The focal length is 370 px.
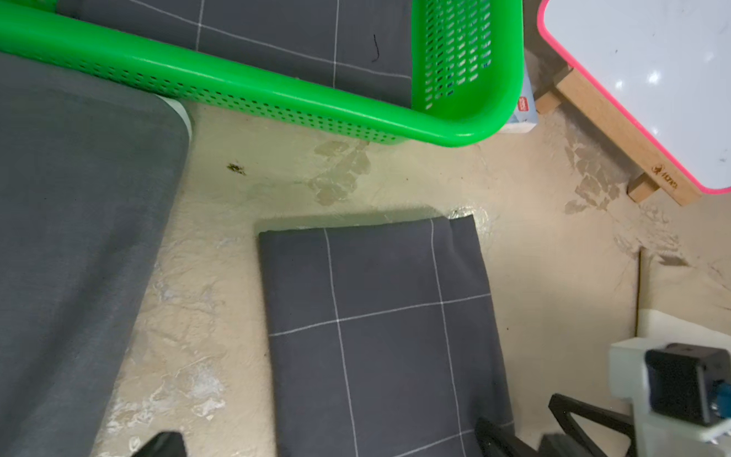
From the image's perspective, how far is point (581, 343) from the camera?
13.98 inches

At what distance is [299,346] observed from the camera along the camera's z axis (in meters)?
0.25

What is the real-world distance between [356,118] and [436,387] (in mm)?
194

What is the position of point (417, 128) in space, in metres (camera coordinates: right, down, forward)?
(0.031, -0.056, 0.224)

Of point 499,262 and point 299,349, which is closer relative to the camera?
point 299,349

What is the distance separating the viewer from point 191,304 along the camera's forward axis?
0.798ft

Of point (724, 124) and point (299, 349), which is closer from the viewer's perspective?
point (299, 349)

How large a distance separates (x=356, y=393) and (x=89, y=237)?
188mm

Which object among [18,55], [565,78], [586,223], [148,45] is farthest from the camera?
[586,223]

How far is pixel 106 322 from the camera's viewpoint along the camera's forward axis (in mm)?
200

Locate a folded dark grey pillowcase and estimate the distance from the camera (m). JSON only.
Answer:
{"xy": [385, 378], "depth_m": 0.268}

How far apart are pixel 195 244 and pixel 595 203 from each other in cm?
38.9

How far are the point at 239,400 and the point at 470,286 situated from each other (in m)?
0.19

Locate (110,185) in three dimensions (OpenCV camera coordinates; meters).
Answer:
(-0.146, -0.023, 0.214)

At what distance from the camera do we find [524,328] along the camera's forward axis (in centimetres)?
33.5

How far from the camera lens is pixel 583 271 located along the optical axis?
0.37 meters

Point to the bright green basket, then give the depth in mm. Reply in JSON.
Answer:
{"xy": [253, 86], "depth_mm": 192}

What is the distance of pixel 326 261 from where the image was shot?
263 millimetres

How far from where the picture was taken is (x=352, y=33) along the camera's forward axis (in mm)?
296
